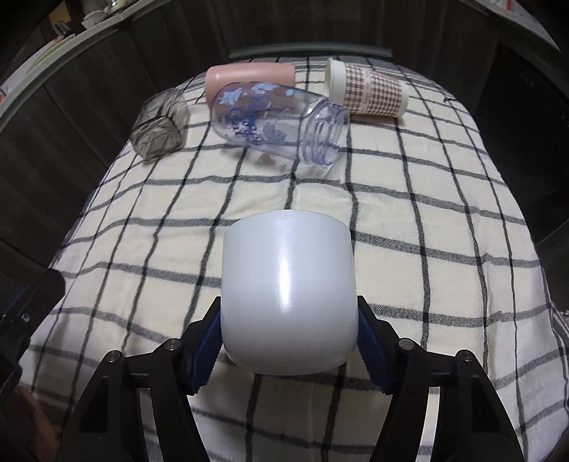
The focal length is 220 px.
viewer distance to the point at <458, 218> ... 6 inches
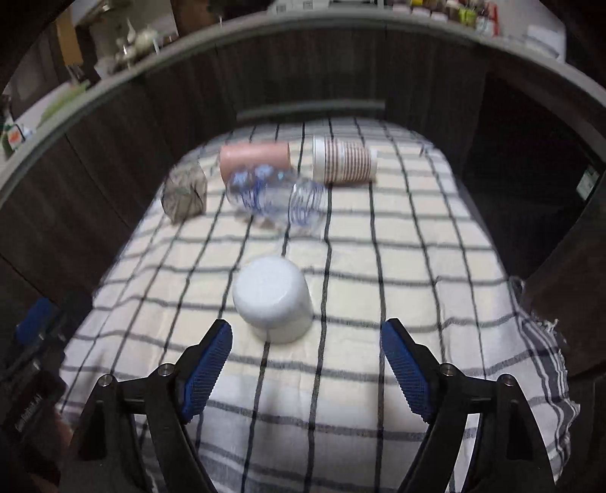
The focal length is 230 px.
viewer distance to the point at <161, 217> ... 14 inches
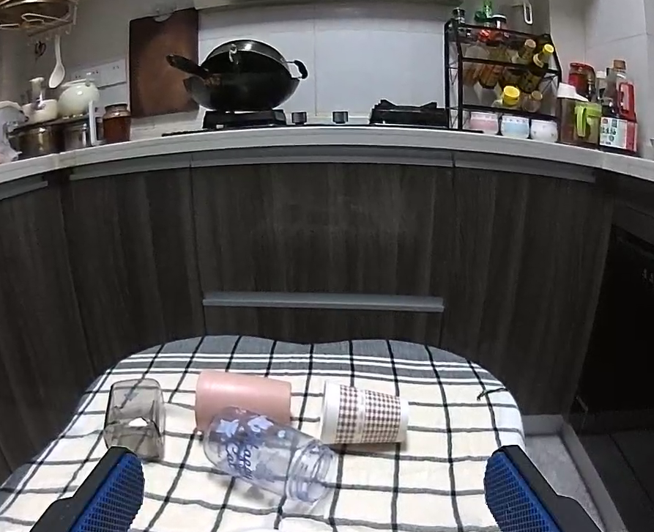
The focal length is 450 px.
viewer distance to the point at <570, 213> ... 39 inches
